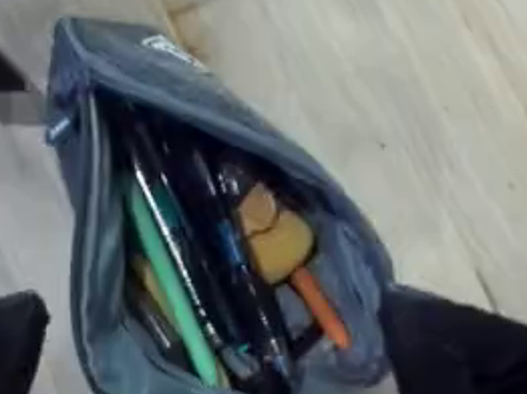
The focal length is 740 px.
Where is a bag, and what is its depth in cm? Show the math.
Pixel: (121, 67)
Edges: (73, 243), (354, 205)
Size in pixels = sqrt((354 - 73)**2 + (243 - 205)**2) = 284 px
Actual size ~ 12.0 cm
Distance = focal length * actual size / size in pixels = 740 * 12.0 / 284 = 31.3 cm
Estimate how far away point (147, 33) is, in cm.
37.8
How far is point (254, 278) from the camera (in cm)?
35.3
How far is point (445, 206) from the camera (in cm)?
37.9
